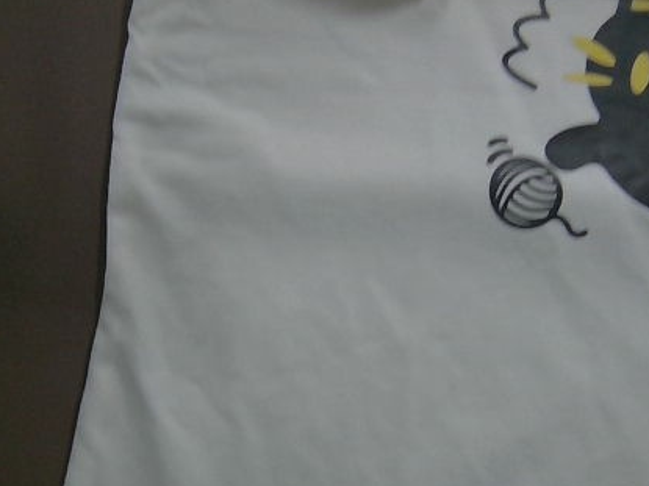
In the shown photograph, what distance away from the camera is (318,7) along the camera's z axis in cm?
28.9

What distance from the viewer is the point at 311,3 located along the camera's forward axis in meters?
0.29

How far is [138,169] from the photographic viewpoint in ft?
0.88

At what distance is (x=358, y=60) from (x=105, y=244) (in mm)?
120

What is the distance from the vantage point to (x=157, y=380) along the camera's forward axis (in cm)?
26.3

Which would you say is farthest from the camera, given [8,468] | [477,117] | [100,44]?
[477,117]

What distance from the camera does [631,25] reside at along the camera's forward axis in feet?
1.02

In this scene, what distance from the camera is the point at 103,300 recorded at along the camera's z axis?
10.33 inches

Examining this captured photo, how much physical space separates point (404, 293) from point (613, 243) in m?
0.09

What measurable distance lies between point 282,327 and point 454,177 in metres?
0.09

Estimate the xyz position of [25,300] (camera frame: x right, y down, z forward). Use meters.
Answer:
(-0.106, 0.021, 0.258)

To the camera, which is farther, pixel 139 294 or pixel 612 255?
pixel 612 255

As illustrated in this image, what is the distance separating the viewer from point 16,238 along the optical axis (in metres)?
0.26

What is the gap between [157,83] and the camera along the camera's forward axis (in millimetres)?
275

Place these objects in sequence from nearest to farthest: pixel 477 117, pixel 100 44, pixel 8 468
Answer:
pixel 8 468 → pixel 100 44 → pixel 477 117

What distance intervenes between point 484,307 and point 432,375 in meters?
0.03

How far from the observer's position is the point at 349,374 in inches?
10.85

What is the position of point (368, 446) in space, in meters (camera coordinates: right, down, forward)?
(0.017, 0.078, 0.274)

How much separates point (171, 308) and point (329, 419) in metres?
0.07

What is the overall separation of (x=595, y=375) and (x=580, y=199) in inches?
2.84

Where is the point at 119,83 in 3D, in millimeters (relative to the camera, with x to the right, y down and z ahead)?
(-75, -59, 273)

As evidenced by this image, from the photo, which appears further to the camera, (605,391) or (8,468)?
(605,391)

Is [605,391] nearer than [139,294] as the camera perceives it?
No
